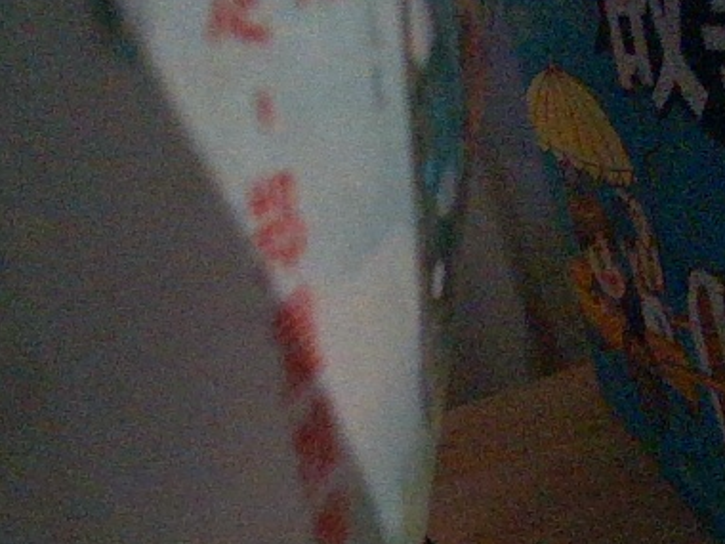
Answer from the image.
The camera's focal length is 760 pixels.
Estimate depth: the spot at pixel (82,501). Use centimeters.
The camera is 4.9 centimeters from the spot at pixel (82,501).
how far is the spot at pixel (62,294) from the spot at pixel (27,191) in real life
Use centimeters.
0.7 centimeters or so.
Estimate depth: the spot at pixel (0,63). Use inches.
It's roughly 1.9 inches from the lens.
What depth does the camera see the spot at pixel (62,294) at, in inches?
1.9 inches from the camera.
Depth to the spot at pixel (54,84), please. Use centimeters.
4.9 centimeters.
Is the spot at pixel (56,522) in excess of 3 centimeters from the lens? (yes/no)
yes
